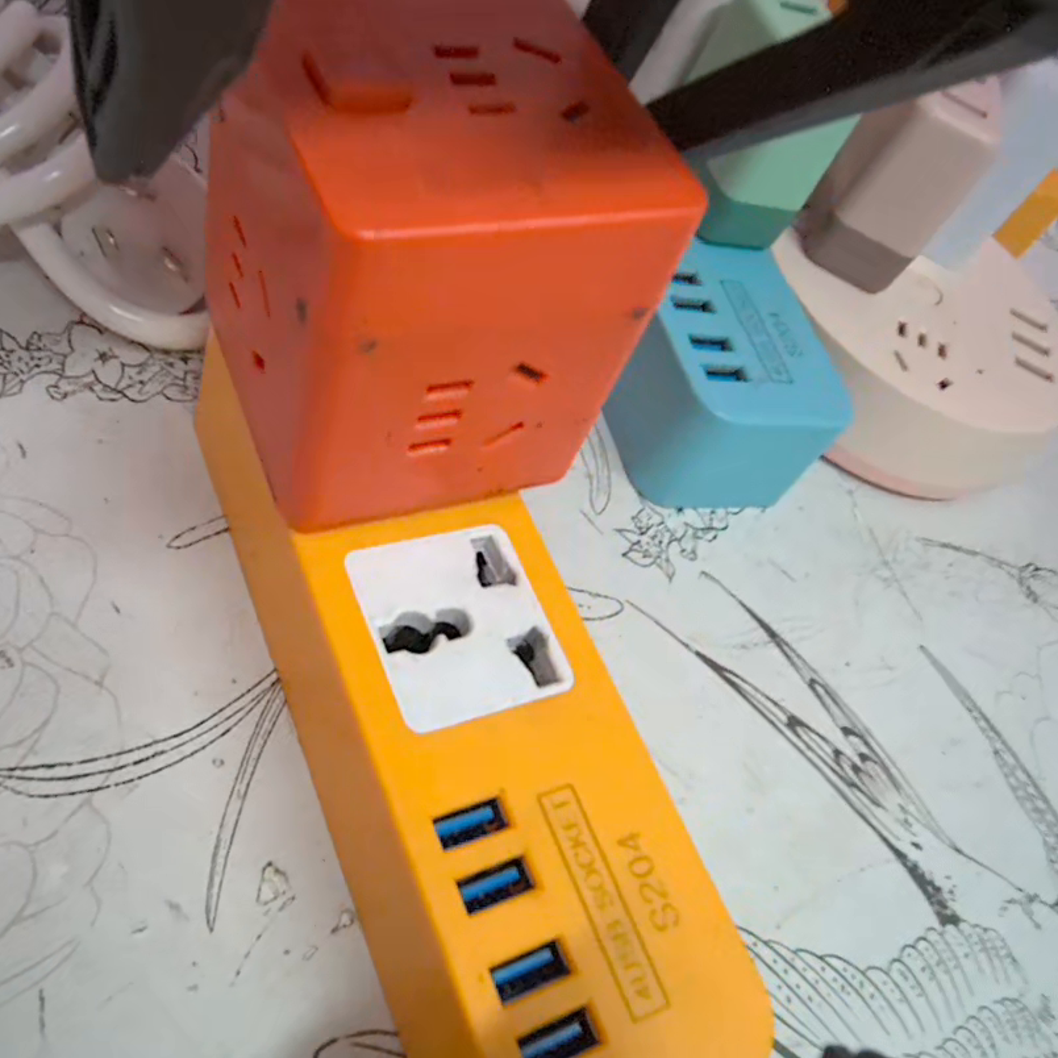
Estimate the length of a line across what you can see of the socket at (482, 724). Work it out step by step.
Real span ≈ 5.5 cm
Opposite edges: (315, 782), (610, 681)
Span in the image = √((610 − 315)² + (782 − 681)²) = 312 px
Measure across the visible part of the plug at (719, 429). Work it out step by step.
Real span ≈ 6.3 cm
Opposite edges: (680, 505), (792, 292)
Span in the image = √((792 − 680)² + (505 − 292)²) = 241 px
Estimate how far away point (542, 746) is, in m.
0.148
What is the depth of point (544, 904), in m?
0.135
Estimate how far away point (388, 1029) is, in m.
0.148
